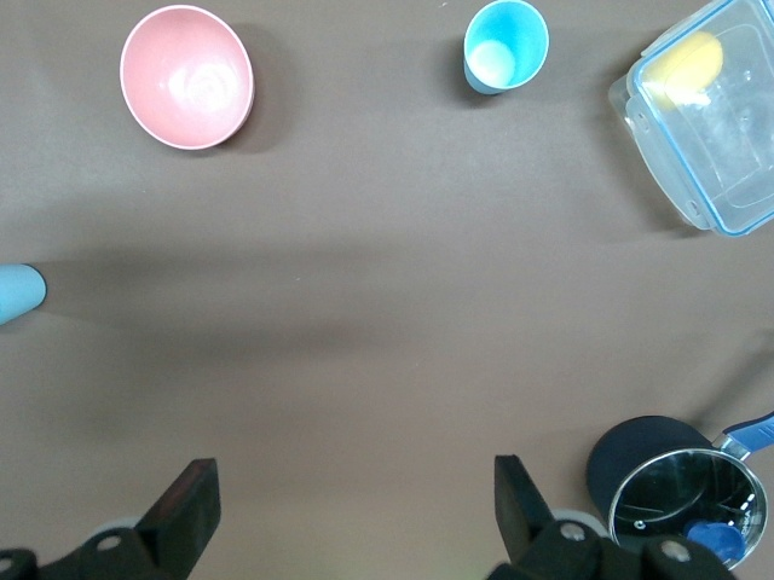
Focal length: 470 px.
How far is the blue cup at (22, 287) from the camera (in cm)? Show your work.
True size ≈ 5.7 cm
Edge pixels: (22, 265), (22, 313)
Size in pixels = 313 − 265 = 48 px
Depth = focal length × true size ÷ size in pixels = 470 × 5.7 ÷ 48 = 55.8 cm
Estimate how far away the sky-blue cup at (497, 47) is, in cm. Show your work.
True size ≈ 8.4 cm
Edge pixels: (465, 47), (548, 47)
Size in pixels = 548 − 465 = 83 px
Depth = focal length × true size ÷ size in pixels = 470 × 8.4 ÷ 83 = 47.6 cm
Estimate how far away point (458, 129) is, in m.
0.52
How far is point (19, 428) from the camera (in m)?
0.62
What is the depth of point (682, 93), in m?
0.46
